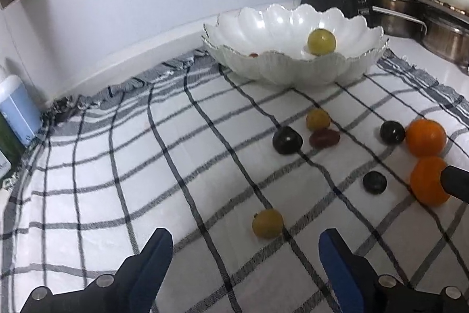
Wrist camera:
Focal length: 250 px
Tell me how far into the scene the green-yellow fruit near (320, 42) sits, measured from the camera.
1. 51.0 cm
2. 34.7 cm

2.

Tell me how far into the scene the orange near (426, 186) sits, measured from the camera.
1. 8.0 cm
2. 1.8 cm
3. 3.8 cm
4. 16.8 cm

4.

Tell me how far into the scene the small yellow fruit near (269, 221) sits, measured from the camera.
1. 17.5 cm
2. 70.9 cm
3. 35.2 cm

1.

Tell me how far into the scene the white scalloped bowl sits, measured from the camera.
1. 42.2 cm
2. 86.1 cm
3. 175.6 cm

1.

